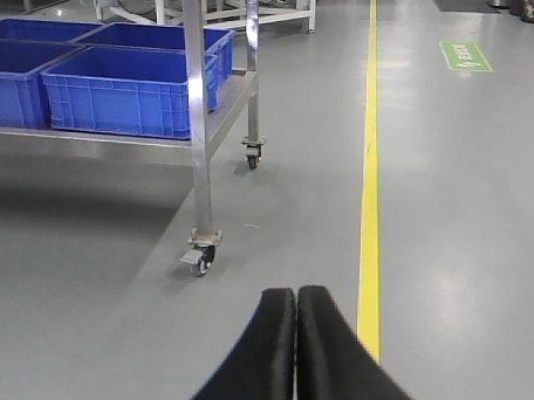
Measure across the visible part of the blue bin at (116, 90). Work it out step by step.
Actual span ≈ 36.3 cm
Endpoints: (46, 85), (187, 96)
Span in the image = √((187 − 46)² + (96 − 85)²) = 141 px
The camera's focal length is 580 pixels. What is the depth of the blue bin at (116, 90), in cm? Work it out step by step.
Distance from the camera = focal length × actual span ÷ span in the image = 580 × 36.3 ÷ 141 = 149.3 cm
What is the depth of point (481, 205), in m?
2.165
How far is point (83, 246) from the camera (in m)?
1.698
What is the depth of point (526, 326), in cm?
155.8
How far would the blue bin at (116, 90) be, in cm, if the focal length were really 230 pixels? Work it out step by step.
Distance from the camera = focal length × actual span ÷ span in the image = 230 × 36.3 ÷ 141 = 59.2 cm
